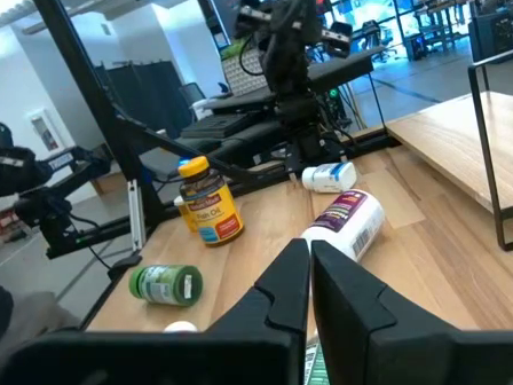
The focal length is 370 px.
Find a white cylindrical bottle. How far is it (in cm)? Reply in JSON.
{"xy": [346, 226], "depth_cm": 38.9}
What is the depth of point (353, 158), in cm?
74.3
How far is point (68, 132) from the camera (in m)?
4.499
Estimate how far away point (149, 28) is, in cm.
436.4
